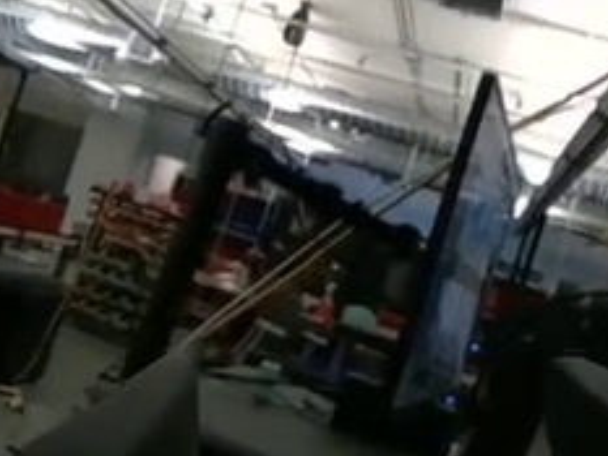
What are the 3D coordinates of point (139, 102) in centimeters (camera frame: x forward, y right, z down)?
(549.9, -106.5, -81.1)

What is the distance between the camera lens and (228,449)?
99.7 centimetres

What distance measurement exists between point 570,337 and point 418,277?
366mm

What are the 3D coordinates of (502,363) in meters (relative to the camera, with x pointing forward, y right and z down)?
(0.654, 0.154, 0.105)

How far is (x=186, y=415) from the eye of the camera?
0.307ft

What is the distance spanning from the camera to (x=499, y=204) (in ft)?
3.937

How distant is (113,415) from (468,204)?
979 millimetres

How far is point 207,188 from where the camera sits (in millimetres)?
1102

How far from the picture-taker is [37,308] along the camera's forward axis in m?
4.251

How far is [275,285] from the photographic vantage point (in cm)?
128.1

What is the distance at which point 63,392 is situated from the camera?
4314 millimetres

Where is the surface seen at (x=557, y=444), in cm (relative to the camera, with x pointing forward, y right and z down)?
(10.3, 3.1, 2.7)

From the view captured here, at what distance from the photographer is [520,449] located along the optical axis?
2.132 feet

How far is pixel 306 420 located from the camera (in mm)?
1217
